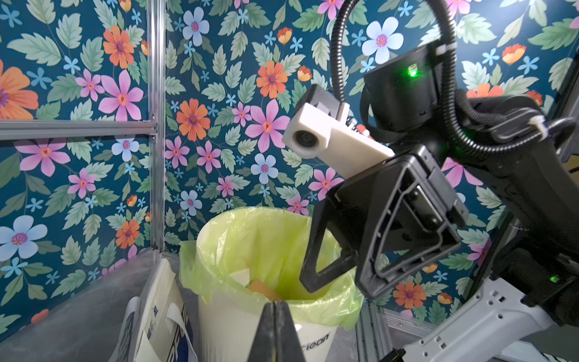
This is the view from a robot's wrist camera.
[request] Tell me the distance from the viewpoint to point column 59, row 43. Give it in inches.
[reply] around 17.2 inches
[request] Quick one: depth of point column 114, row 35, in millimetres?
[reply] around 541 millimetres
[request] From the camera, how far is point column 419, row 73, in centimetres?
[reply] around 19.9 centimetres
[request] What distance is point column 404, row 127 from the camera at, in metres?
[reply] around 0.218 metres
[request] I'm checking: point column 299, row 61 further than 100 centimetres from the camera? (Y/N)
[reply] N
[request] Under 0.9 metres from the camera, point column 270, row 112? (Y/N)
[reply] Y
